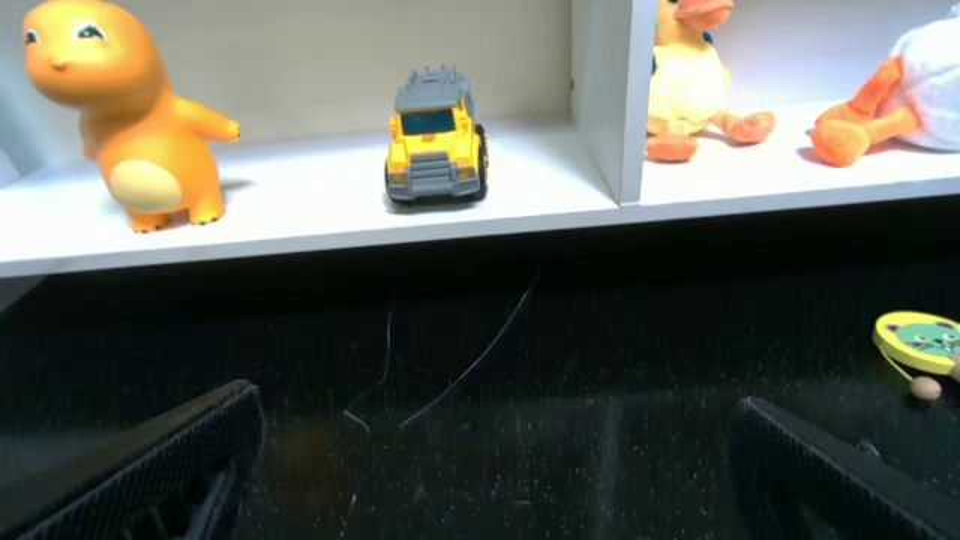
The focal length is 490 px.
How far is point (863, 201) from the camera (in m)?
0.31
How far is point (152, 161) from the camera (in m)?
0.30
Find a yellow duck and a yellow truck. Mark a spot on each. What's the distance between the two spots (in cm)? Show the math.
Yellow duck: pixel (690, 75), depth: about 34.3 cm
Yellow truck: pixel (437, 138), depth: about 30.9 cm
Offset across the image: about 18.6 cm
Depth offset = 34.3 - 30.9 = 3.4 cm
Total distance = sqrt(offset across the image^2 + depth offset^2) = sqrt(18.6^2 + 3.4^2) = 18.9 cm
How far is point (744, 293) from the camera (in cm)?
36.5
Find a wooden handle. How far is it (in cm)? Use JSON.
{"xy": [957, 369], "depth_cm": 28.1}
